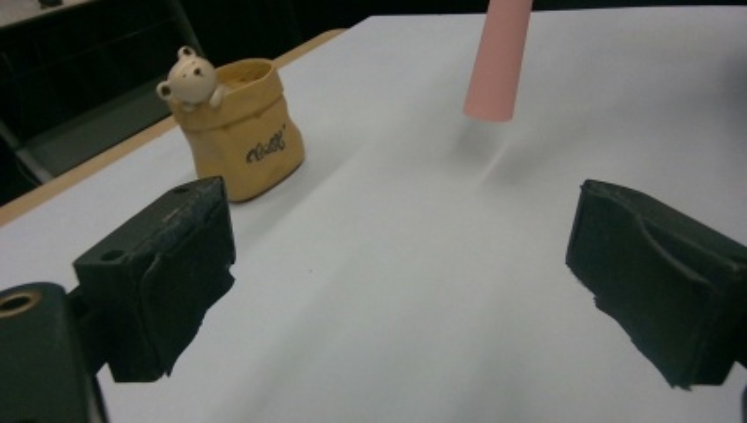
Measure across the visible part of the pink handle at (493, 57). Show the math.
Real size ≈ 2.4 cm
Opposite edges: (478, 55), (520, 62)
Apparent size = √((520 − 478)² + (62 − 55)²) = 43 px
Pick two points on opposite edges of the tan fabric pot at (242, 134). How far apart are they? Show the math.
Real size ≈ 7.1 cm
Opposite edges: (193, 150), (287, 111)
Apparent size = √((287 − 193)² + (150 − 111)²) = 102 px
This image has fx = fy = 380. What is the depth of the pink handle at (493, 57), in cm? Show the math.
Depth = focal length × real size / apparent size = 380 × 2.4 / 43 = 21.2 cm
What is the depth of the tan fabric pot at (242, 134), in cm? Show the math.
Depth = focal length × real size / apparent size = 380 × 7.1 / 102 = 26.5 cm
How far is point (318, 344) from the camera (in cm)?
18.2
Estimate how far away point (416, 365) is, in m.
0.165
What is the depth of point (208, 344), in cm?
19.3
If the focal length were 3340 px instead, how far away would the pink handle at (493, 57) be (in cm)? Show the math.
Depth = focal length × real size / apparent size = 3340 × 2.4 / 43 = 186.4 cm
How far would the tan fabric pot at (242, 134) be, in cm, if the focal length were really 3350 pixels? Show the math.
Depth = focal length × real size / apparent size = 3350 × 7.1 / 102 = 233.2 cm
